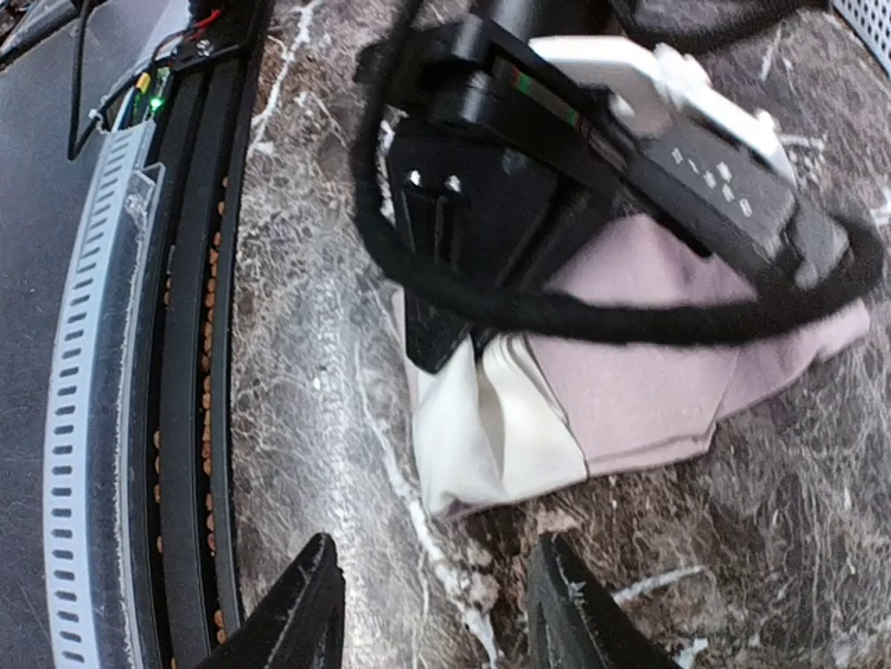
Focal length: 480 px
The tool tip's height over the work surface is 2.9 inches.
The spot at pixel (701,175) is 4.1 inches above the work surface.
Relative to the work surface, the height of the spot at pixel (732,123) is 4.4 inches.
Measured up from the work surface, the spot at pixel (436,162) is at 2.5 inches.
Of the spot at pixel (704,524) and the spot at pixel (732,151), the spot at pixel (732,151) is higher.
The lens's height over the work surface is 7.0 inches.
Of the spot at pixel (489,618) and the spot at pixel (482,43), the spot at pixel (482,43) is higher.
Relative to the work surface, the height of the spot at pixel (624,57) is 4.2 inches.
